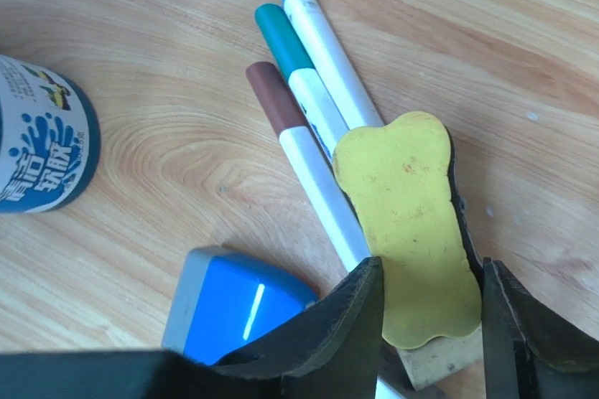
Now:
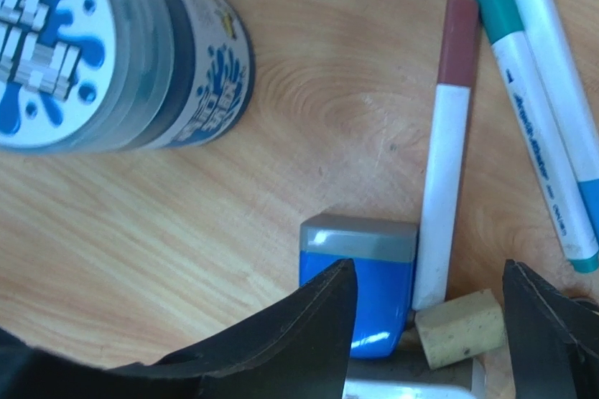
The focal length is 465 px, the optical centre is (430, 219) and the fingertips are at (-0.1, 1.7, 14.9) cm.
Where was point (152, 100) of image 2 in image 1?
out of view
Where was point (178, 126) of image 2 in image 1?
out of view
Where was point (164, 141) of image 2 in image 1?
out of view
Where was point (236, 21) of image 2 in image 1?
[74, 95]
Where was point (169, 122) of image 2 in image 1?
out of view
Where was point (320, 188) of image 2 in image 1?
[163, 235]
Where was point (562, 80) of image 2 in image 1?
[357, 105]
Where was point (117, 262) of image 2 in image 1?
out of view
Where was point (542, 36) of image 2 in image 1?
[331, 69]
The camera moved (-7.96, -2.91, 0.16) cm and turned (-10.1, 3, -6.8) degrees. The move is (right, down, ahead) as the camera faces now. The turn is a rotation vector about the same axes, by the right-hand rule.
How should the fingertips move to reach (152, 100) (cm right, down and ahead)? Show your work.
Same point in image 1: out of view, so can't triangulate
Depth ≈ 13.1 cm
Right of the camera = (x − centre x) × depth / focal length = (152 − 430) × 13.1 / 465 = -7.8 cm
Down from the camera = (y − centre y) × depth / focal length = (100 − 219) × 13.1 / 465 = -3.4 cm
From the fingertips = (right, down, depth) − fingertips = (-7.8, -3.4, 13.1) − (-0.1, 1.7, 14.9) = (-7.7, -5.1, -1.8) cm
Between the fingers? no
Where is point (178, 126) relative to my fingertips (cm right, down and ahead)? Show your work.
Same point in image 1: out of view, so can't triangulate
Depth ≈ 15.1 cm
Right of the camera = (x − centre x) × depth / focal length = (178 − 430) × 15.1 / 465 = -8.2 cm
Down from the camera = (y − centre y) × depth / focal length = (126 − 219) × 15.1 / 465 = -3.0 cm
From the fingertips = (right, down, depth) − fingertips = (-8.2, -3.0, 15.1) − (-0.1, 1.7, 14.9) = (-8.1, -4.7, 0.2) cm
Between the fingers? no
